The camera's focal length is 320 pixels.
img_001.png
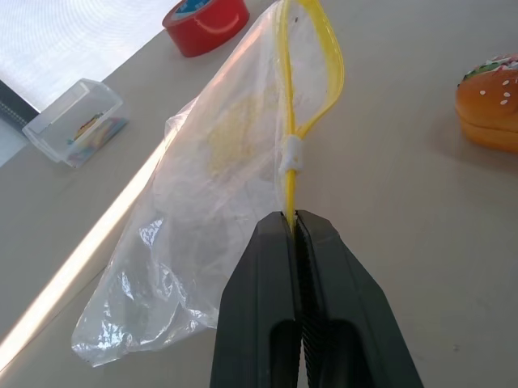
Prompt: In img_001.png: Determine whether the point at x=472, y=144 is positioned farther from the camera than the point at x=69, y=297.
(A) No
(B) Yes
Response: A

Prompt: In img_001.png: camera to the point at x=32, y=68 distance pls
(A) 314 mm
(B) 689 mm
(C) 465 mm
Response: B

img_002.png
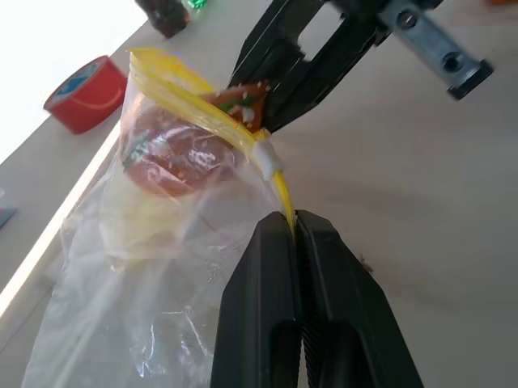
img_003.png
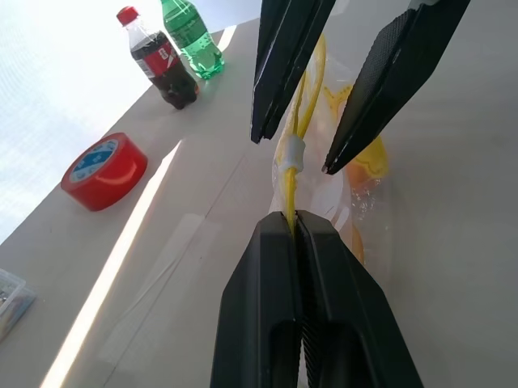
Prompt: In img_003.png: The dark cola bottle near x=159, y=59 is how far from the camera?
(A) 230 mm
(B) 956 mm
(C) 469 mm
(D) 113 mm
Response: C

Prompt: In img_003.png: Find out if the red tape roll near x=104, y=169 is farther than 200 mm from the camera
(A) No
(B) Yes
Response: B

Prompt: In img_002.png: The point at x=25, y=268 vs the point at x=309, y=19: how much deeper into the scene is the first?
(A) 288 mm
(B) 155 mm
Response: B

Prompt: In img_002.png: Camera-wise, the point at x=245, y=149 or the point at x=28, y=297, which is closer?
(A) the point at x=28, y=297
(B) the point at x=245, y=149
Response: B

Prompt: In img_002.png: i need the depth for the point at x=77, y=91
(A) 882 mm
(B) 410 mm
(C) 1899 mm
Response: B

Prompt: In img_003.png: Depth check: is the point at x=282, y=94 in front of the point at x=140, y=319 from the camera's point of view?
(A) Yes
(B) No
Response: A

